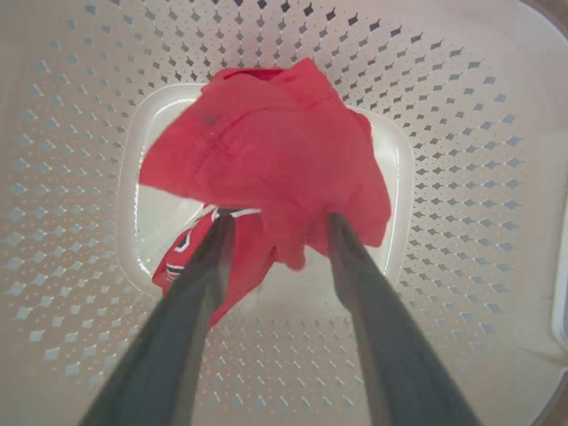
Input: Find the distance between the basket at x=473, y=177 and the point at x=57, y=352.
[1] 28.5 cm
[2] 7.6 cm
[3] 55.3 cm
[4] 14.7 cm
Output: 1
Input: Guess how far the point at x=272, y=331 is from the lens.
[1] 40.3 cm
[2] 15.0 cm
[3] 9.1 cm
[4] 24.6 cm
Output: 4
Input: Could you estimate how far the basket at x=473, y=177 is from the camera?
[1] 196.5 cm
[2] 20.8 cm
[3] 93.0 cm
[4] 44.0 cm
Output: 2
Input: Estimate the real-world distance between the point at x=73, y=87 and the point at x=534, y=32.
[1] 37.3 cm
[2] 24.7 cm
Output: 2
